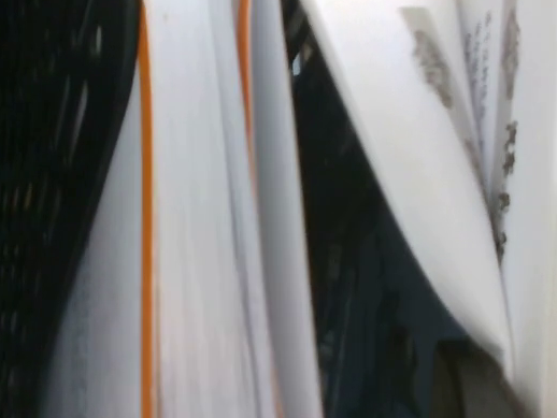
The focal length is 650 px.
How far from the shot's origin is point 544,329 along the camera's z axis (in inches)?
3.76

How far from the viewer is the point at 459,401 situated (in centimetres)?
9.1

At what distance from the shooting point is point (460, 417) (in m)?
0.09

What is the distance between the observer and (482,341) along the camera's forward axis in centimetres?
10.4

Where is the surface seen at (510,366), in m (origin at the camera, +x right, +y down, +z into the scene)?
(0.035, 0.024, 0.101)

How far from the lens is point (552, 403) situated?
9.6cm

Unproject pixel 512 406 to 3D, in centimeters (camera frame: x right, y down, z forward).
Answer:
(3.1, 2.6, 8.7)

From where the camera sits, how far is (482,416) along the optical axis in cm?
8.5

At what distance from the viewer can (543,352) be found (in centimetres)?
9.5

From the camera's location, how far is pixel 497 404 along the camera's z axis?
0.287 ft

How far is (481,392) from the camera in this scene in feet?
0.30
